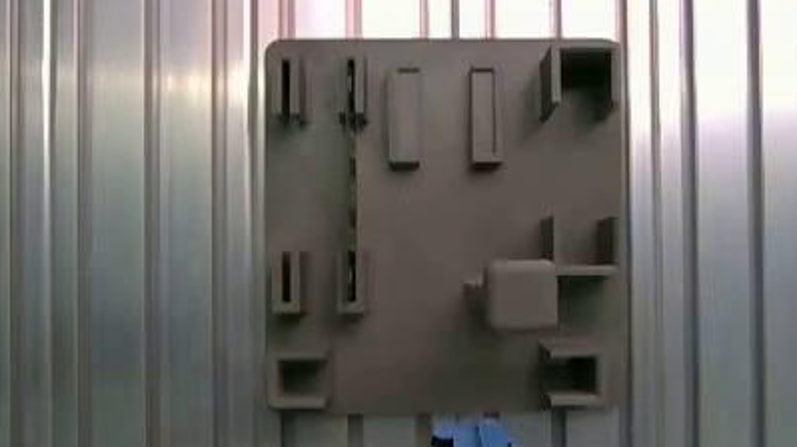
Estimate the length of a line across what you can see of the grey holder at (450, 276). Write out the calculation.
Physical size ≈ 20.1 cm
Edges: (266, 227), (624, 227)
Apparent size = 624 - 266 = 358 px
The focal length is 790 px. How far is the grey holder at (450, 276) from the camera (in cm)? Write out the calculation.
Distance from the camera = focal length · physical size / apparent size = 790 · 20.1 / 358 = 44.4 cm
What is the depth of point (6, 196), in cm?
46.0
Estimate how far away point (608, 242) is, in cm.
43.7
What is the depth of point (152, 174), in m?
0.462
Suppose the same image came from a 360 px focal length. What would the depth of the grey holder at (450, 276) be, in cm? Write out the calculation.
Distance from the camera = focal length · physical size / apparent size = 360 · 20.1 / 358 = 20.2 cm
